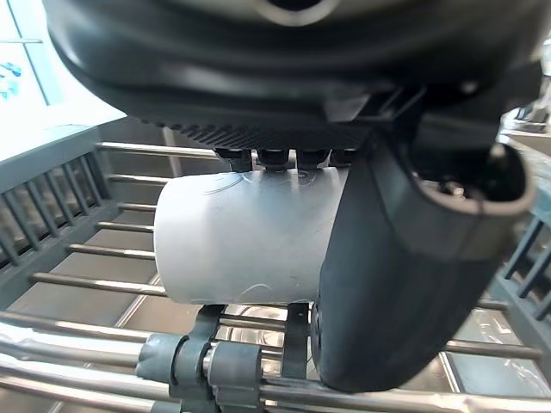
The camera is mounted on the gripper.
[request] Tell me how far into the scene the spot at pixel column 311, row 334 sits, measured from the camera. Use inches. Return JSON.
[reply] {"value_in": 3.9}
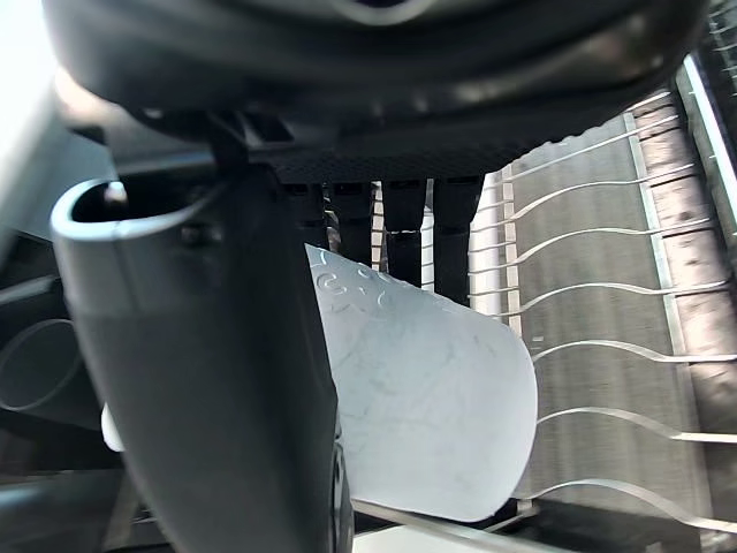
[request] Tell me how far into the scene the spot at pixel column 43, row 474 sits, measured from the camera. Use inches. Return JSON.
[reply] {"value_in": 7.5}
